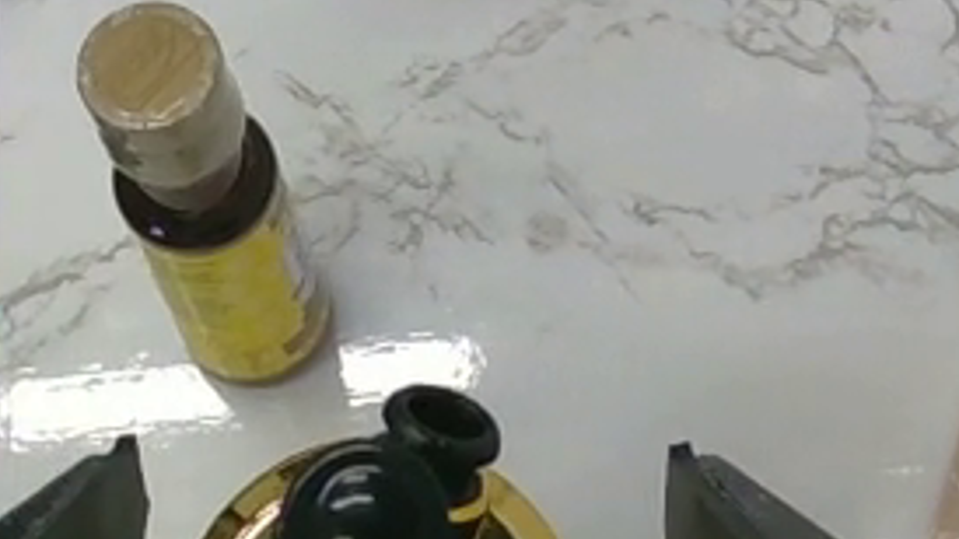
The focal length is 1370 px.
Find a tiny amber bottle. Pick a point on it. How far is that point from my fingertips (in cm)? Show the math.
Where the fingertips would meet: pixel (400, 499), depth ≈ 14.9 cm
Tiny amber bottle: pixel (201, 197), depth ≈ 28.4 cm
Ahead = object depth - fingertip depth = 28.4 - 14.9 = 13.5 cm
Right of the fingertips ≈ -4.3 cm
Down from the fingertips ≈ -4.4 cm
Straight-line distance = √(ahead² + right² + down²) = √(13.5² + (-4.3)² + (-4.4)²) = 14.8 cm
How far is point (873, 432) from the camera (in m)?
0.385
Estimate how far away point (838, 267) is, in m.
0.401
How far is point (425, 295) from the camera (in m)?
0.402
